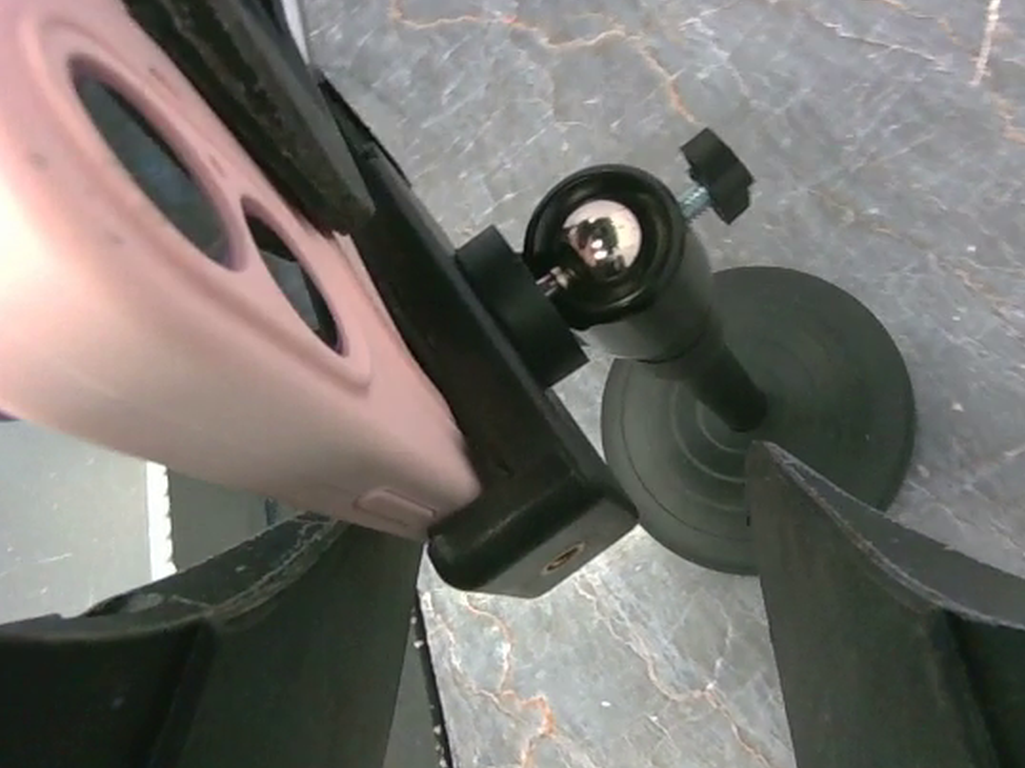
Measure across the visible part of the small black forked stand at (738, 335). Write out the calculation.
Actual size: about 9.8 cm
Edge pixels: (602, 404), (835, 287)
Size in the image = sqrt((835 - 602)^2 + (404 - 287)^2) = 261 px
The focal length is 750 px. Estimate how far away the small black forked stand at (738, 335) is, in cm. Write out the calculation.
Distance from the camera = focal length * actual size / size in the image = 750 * 9.8 / 261 = 28.2 cm
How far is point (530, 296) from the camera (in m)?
0.110
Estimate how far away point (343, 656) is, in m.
0.097
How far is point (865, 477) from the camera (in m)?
0.255
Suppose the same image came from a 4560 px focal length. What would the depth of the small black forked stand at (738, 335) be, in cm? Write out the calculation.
Distance from the camera = focal length * actual size / size in the image = 4560 * 9.8 / 261 = 171.2 cm
